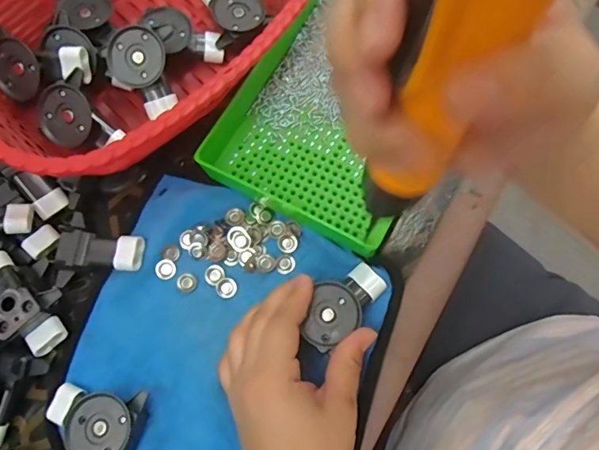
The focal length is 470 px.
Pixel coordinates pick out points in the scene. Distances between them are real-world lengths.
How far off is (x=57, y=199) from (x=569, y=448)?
0.384 meters

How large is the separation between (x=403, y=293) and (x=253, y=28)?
239mm

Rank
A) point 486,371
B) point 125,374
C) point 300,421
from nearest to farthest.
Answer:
point 300,421 < point 125,374 < point 486,371

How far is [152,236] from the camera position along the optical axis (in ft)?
1.163

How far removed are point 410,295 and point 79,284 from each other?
9.69 inches

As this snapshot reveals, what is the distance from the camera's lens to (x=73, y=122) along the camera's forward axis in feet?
1.096

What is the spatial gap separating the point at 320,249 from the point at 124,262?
142mm

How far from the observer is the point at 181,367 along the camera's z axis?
1.079 ft

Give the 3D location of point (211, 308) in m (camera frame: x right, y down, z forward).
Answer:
(-0.063, 0.060, 0.340)

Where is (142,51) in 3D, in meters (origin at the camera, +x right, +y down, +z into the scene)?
(-0.113, -0.125, 0.338)

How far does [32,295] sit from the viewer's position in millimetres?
320

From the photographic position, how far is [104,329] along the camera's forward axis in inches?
13.46

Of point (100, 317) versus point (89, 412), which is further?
point (100, 317)

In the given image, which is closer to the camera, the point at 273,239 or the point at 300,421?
the point at 300,421

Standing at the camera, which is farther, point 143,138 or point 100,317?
point 100,317

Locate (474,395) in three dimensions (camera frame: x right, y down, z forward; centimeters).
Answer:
(12.6, 12.3, 33.9)

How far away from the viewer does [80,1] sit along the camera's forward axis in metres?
0.368

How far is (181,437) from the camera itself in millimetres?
317

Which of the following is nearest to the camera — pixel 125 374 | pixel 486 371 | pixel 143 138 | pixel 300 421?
pixel 300 421

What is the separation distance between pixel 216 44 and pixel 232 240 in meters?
0.159

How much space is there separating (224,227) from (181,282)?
5.1 cm

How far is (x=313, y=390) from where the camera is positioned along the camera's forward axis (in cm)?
27.1

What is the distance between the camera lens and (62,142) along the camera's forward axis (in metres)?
0.337
